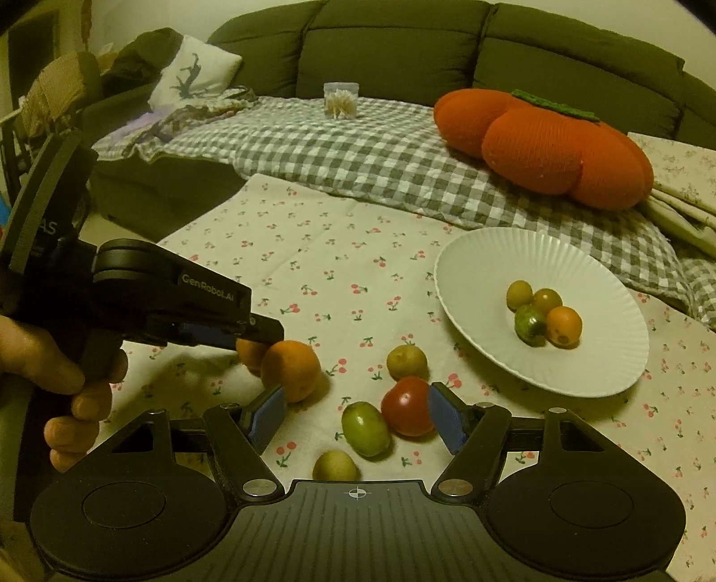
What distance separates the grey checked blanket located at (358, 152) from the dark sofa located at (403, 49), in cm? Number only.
59.9
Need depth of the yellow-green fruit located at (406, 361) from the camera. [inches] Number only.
9.0
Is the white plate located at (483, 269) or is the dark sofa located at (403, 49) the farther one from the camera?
dark sofa
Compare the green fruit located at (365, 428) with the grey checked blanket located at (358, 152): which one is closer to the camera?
green fruit
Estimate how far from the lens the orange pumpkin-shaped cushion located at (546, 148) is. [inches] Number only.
12.3
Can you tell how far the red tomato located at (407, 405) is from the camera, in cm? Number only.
19.8
